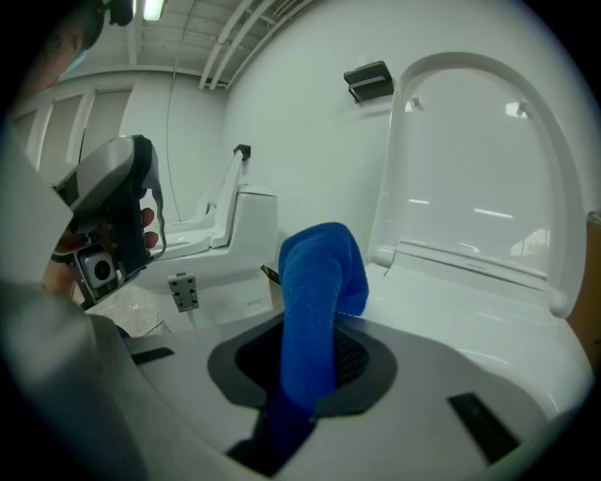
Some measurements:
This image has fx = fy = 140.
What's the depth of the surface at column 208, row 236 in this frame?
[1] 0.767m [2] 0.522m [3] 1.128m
[2] 0.522m
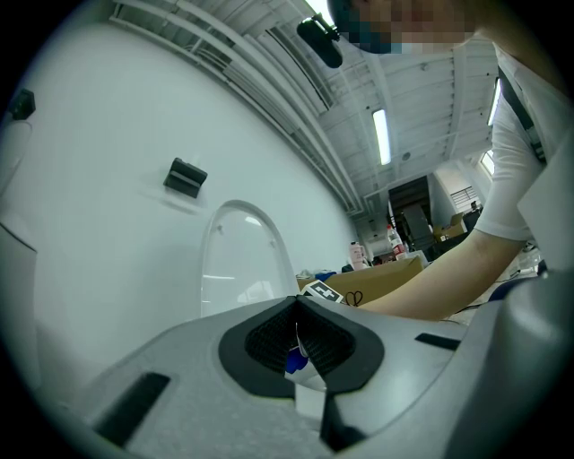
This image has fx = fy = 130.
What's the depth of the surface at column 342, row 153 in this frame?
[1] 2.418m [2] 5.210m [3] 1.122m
[1] 2.418m
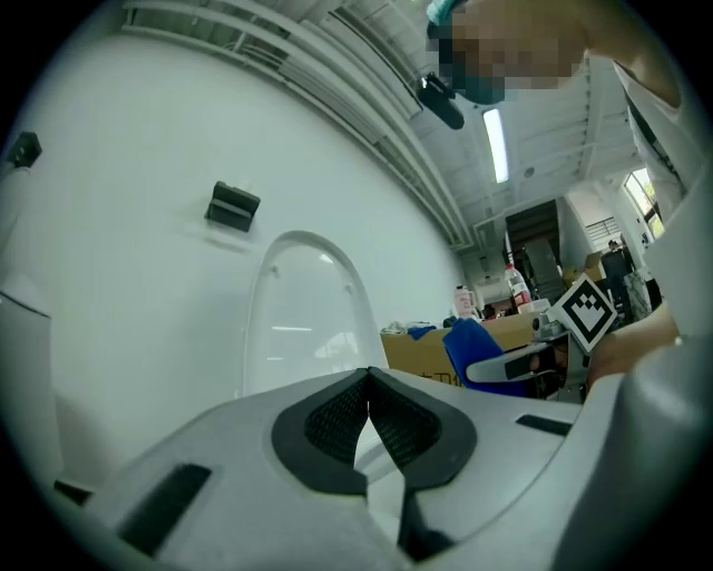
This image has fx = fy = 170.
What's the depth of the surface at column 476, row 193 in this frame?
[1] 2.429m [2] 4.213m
[1] 2.429m
